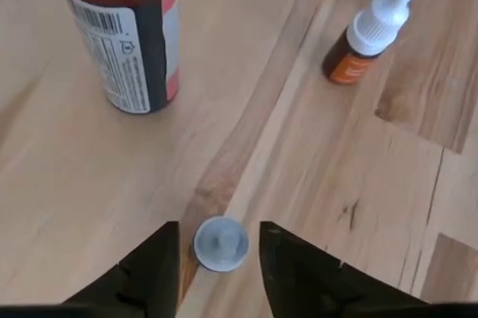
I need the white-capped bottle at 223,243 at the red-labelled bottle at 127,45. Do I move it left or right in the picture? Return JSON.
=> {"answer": "left"}
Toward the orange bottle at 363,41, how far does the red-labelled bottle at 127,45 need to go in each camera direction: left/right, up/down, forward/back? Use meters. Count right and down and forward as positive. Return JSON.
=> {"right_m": 0.089, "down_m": -0.014, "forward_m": 0.029}
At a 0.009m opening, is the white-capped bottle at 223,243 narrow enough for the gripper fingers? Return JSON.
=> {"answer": false}
